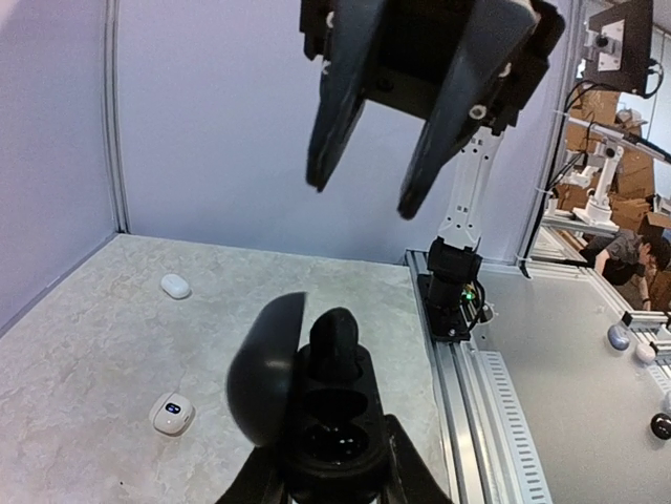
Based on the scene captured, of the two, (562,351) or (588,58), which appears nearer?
(562,351)

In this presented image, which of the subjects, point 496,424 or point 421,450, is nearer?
point 421,450

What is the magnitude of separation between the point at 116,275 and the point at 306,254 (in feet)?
1.414

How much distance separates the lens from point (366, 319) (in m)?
0.589

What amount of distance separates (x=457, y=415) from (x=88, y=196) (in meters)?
0.857

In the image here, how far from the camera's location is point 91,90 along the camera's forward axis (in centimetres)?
63.5

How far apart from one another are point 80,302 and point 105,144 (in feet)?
1.361

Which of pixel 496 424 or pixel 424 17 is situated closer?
pixel 424 17

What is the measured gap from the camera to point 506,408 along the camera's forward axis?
1.378ft

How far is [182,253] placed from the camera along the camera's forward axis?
731 millimetres

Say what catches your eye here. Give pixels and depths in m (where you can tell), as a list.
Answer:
- black earbud [333, 340]: 0.103 m
- open black charging case [336, 421]

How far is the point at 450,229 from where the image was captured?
528mm

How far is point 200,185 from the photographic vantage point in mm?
788

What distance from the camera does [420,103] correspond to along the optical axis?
14.3cm

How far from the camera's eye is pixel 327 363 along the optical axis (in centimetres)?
9.8

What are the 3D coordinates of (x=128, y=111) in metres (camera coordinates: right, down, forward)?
(-0.489, -0.324, 0.719)

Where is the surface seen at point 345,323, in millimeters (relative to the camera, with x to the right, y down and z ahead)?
(4, 23, 108)

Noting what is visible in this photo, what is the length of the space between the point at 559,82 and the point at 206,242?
0.907 metres
